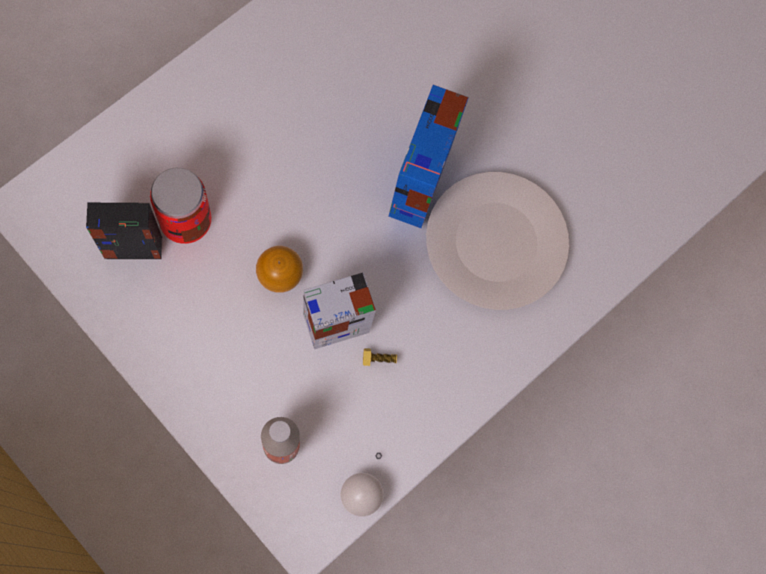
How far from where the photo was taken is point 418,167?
1.752 meters

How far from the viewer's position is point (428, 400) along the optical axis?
1876mm

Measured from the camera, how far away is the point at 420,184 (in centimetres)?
175.7

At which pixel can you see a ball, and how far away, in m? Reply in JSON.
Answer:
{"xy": [361, 494], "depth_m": 1.765}

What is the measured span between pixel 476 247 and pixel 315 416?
39.0 cm

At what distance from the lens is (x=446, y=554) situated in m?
2.704

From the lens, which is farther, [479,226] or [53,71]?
[53,71]

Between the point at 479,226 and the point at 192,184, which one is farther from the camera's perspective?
the point at 479,226

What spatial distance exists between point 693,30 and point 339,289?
2.763 feet

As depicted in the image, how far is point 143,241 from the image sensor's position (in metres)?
1.801

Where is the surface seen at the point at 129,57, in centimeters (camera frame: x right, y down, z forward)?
(-64.6, -58.3, 295.9)

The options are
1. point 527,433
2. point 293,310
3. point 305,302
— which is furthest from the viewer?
point 527,433

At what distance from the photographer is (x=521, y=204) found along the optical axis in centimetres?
196.4

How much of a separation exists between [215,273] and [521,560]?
120.3 cm

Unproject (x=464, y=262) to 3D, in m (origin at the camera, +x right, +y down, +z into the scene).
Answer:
(0.135, -0.040, 1.934)

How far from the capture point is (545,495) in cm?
275.5

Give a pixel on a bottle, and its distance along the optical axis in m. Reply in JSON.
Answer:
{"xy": [280, 440], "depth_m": 1.667}

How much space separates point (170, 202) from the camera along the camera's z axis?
70.06 inches

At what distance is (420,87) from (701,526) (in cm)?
137.1
